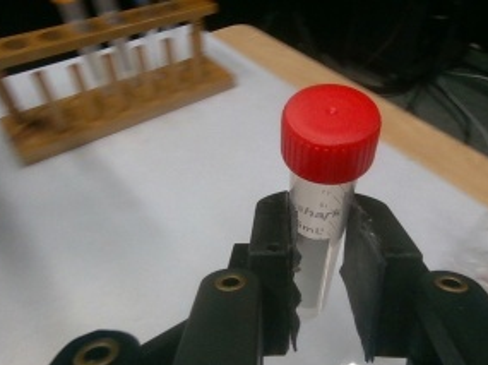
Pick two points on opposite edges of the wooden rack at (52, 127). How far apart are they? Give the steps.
Physical size ≈ 9.5 cm
Edge pixels: (85, 31), (109, 134)
Size in the image = √((109 − 85)² + (134 − 31)²) = 106 px
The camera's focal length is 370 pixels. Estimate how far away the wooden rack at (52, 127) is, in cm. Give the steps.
Depth = focal length × physical size / size in the image = 370 × 9.5 / 106 = 33.2 cm
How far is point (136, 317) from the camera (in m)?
0.25
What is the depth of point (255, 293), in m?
0.07
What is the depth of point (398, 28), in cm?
141.4
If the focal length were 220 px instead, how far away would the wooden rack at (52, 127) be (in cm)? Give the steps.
Depth = focal length × physical size / size in the image = 220 × 9.5 / 106 = 19.7 cm
